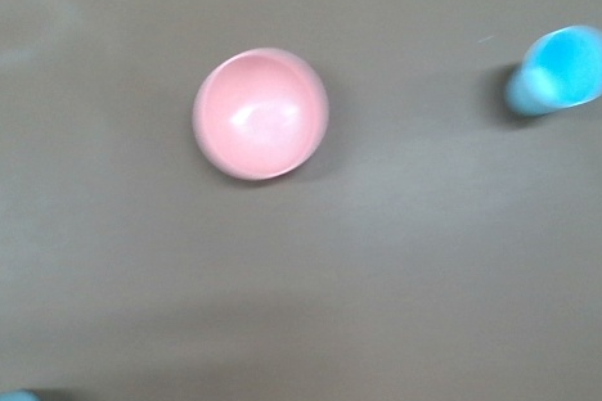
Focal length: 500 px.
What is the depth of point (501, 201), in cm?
57.0
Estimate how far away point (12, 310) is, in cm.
60.0
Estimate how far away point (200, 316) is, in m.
0.592
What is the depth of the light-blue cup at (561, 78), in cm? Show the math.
Real size ≈ 8.0 cm
Edge pixels: (547, 34), (571, 106)
Apparent size = sqrt((571 - 547)^2 + (106 - 34)^2) = 76 px
Depth = focal length * real size / apparent size = 500 * 8.0 / 76 = 52.6 cm
